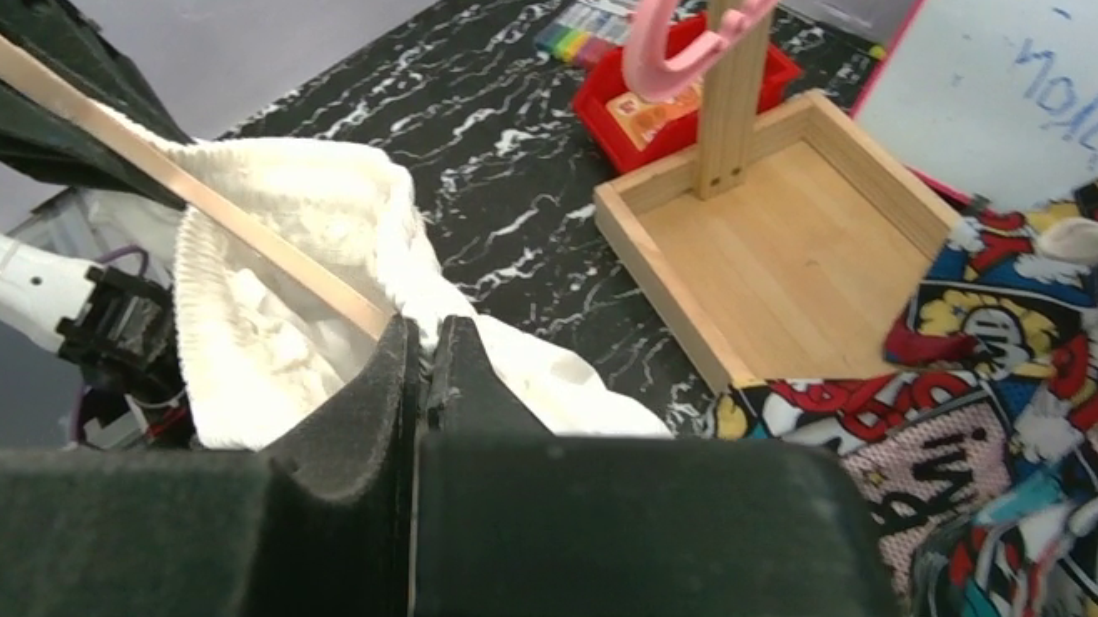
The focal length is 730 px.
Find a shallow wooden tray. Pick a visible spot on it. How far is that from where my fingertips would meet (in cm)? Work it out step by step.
Where the fingertips would meet: at (433, 331), depth ≈ 14.9 cm
Shallow wooden tray: at (778, 267), depth ≈ 62.4 cm
Ahead = object depth - fingertip depth = 62.4 - 14.9 = 47.5 cm
Right of the fingertips ≈ 27.3 cm
Down from the fingertips ≈ 0.1 cm
Distance = √(ahead² + right² + down²) = √(47.5² + 27.3² + 0.1²) = 54.8 cm
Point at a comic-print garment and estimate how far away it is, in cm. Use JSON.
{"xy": [1003, 446], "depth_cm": 41.9}
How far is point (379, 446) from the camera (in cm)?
7.9
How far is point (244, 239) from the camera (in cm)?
23.8
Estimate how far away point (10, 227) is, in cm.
82.5
